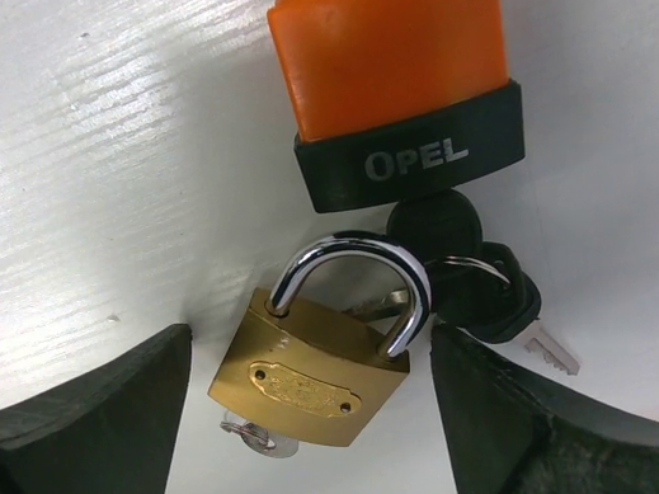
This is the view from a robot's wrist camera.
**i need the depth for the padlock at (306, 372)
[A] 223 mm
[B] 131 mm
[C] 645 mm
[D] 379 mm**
[B] 131 mm

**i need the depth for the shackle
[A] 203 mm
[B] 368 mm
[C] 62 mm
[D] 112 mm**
[D] 112 mm

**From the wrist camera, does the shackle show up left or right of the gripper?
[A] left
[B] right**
[B] right

